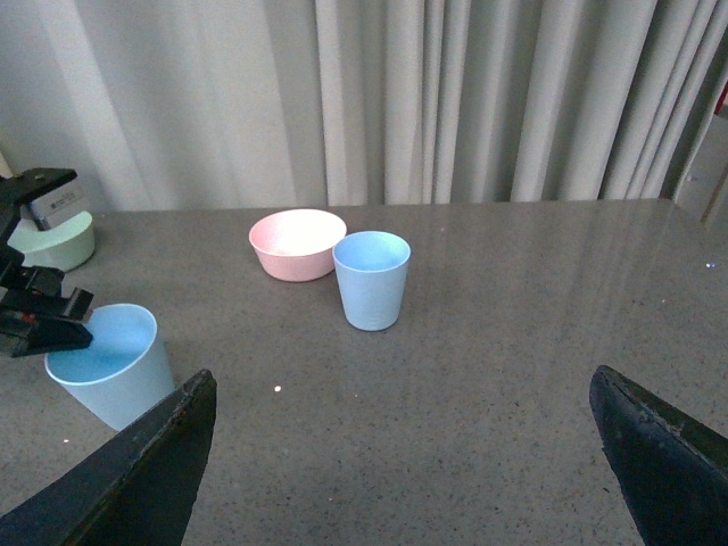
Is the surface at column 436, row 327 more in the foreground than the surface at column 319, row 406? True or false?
false
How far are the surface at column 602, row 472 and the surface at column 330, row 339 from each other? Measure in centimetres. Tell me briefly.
Around 25.9 centimeters.
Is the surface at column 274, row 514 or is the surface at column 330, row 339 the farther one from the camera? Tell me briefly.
Looks like the surface at column 330, row 339.
